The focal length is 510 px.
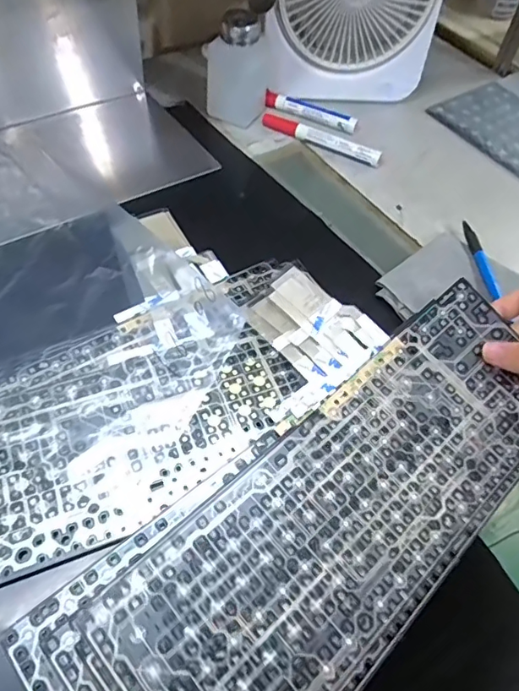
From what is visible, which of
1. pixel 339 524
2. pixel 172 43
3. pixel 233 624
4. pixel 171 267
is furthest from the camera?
pixel 172 43

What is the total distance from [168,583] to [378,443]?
163 mm

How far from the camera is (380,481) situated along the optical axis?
341 millimetres

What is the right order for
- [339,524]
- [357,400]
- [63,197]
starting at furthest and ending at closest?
[63,197], [357,400], [339,524]

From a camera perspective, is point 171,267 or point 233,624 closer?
point 233,624

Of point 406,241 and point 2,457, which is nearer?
point 2,457

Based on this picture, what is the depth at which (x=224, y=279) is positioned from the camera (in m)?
0.43

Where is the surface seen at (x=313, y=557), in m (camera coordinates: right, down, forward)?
(0.033, 0.128, 0.309)

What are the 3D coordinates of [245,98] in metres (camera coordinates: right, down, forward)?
(-0.016, -0.279, 0.576)

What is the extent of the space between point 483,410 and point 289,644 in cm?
20.7

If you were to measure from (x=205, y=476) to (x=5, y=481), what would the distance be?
0.411 feet

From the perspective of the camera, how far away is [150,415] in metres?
0.35

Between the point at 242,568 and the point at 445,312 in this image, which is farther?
the point at 445,312

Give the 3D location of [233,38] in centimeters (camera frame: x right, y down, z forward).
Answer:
(-2.6, -31.5, 52.2)

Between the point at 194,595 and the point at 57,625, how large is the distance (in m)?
0.07

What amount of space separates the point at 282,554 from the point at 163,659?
8.5 cm

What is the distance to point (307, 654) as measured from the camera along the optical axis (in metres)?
0.28

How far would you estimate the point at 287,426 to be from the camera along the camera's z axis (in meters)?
0.36

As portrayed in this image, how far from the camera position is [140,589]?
290 millimetres

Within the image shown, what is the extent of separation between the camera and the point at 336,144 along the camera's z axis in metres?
0.56

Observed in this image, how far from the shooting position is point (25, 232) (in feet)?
1.50

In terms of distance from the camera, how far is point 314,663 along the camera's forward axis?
0.913 feet

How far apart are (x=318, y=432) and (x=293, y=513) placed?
5.8cm
